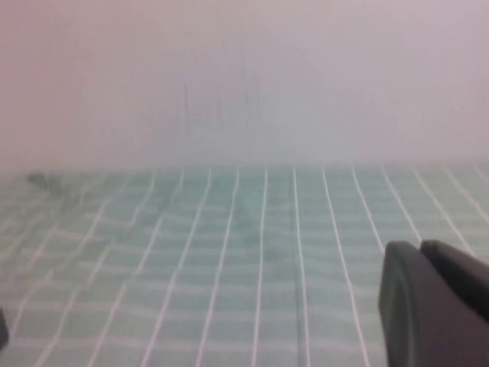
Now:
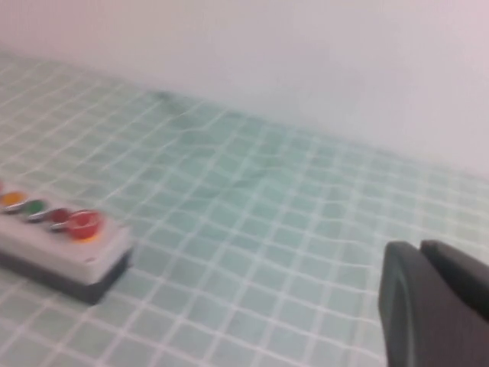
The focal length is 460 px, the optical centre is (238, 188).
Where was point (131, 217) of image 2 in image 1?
[4, 288]
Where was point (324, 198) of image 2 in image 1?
[232, 218]
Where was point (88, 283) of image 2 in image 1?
out of view
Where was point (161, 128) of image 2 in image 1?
[36, 200]
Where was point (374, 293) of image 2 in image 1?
[310, 283]
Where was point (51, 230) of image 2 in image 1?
out of view
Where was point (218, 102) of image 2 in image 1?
[100, 167]
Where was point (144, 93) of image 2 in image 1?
[13, 177]
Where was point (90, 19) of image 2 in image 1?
out of view
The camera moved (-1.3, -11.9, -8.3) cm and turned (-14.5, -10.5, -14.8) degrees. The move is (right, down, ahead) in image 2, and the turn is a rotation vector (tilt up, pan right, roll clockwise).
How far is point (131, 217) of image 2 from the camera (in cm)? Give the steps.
Same point in image 1: (4, 288)
Lens distortion: small
Corrected for the turn = (4, 288) rotated by (14.5, 10.5, 14.8) degrees = (101, 121)
Parallax in y = 121 - 217 = -96 px
Pixels from centre = 121 - 188 = -67 px
Depth = (focal length * move down - pixels from centre * move ahead) / parallax = (460 * (-11.9) - (-67) * (-8.3)) / (-96) = (-5474 - 556.1) / (-96) = -6030.1 / (-96) = 62.8 cm
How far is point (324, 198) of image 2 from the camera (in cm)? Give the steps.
Same point in image 1: (232, 218)
Lens distortion: small
Corrected for the turn = (232, 218) rotated by (14.5, 10.5, 14.8) degrees = (325, 110)
Parallax in y = 110 - 198 = -88 px
Pixels from centre = 110 - 188 = -78 px
Depth = (focal length * move down - pixels from centre * move ahead) / parallax = (460 * (-11.9) - (-78) * (-8.3)) / (-88) = (-5474 - 647.4) / (-88) = -6121.4 / (-88) = 69.6 cm
